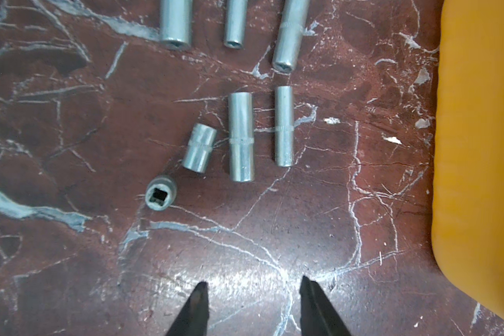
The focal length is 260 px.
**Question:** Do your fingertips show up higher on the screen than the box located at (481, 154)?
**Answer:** Nope

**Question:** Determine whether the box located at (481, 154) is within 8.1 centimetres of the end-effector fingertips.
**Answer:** Nope

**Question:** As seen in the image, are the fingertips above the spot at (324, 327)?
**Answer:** Yep

